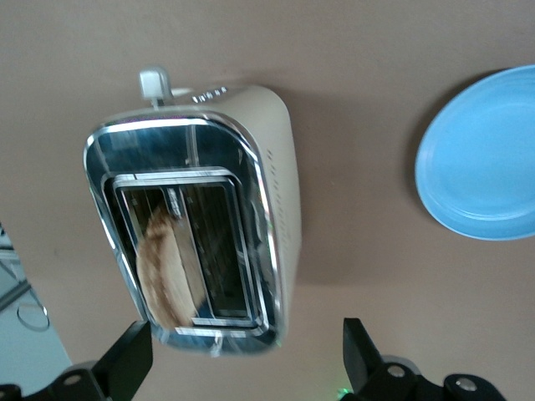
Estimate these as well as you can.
(1) Which side edge, left or right, would the blue plate at (476, 152) leave the frame through if it took the longest horizontal path out?
Solution: left
(2) To keep clear of the toaster, which way should the gripper head, right or left, from the camera's view?
Solution: right
